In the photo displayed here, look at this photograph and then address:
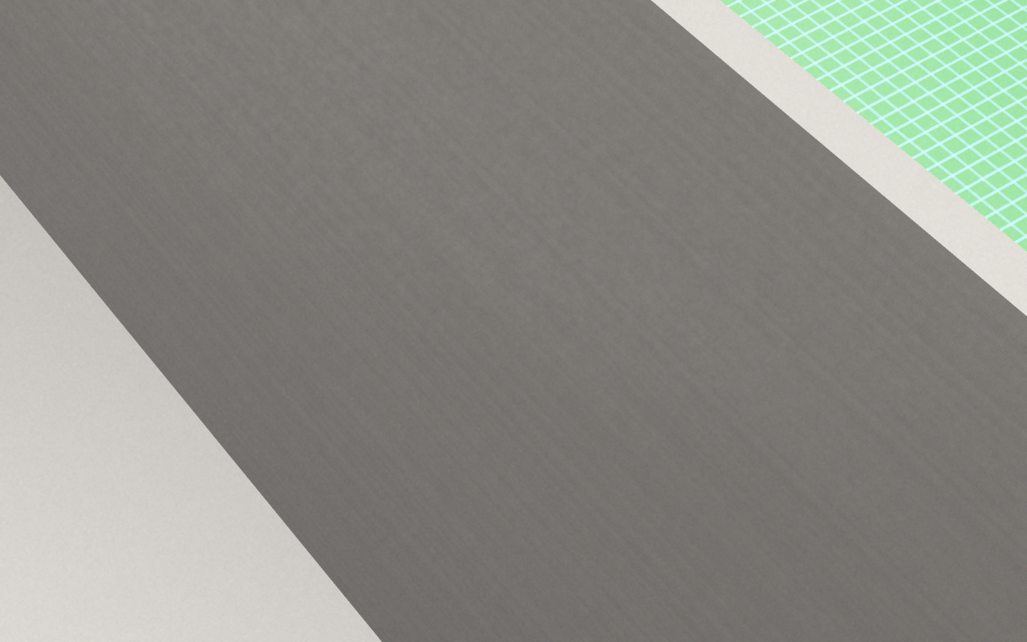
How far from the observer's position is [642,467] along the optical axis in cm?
32.9

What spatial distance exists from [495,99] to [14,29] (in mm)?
214

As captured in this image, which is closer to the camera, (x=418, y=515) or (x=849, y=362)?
(x=849, y=362)

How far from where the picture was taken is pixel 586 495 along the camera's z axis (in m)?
0.351

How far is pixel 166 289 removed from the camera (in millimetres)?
492

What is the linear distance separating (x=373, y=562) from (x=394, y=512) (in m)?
0.028

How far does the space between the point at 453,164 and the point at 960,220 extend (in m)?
0.108

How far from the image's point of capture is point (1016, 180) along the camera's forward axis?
1.445 meters

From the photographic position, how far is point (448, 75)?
325 mm

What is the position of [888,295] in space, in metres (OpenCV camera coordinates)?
(0.040, -0.003, 0.254)

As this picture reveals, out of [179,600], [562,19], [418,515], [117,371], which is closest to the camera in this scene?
[562,19]

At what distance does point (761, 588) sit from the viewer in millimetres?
314

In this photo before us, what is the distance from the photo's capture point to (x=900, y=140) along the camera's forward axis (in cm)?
147.3

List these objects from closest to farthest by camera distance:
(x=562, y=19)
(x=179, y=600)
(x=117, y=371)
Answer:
1. (x=562, y=19)
2. (x=179, y=600)
3. (x=117, y=371)

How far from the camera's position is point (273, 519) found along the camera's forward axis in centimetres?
49.7

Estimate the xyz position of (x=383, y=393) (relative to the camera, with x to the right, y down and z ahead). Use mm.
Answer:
(-22, 12, 407)

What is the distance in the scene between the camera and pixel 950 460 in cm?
25.9

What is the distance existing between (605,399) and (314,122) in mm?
77

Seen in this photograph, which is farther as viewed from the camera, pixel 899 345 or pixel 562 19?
pixel 562 19

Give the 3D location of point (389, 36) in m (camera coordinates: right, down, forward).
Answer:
(-0.017, -0.040, 0.336)

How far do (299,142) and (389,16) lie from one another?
2.27 inches

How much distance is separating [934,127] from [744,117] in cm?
124.3
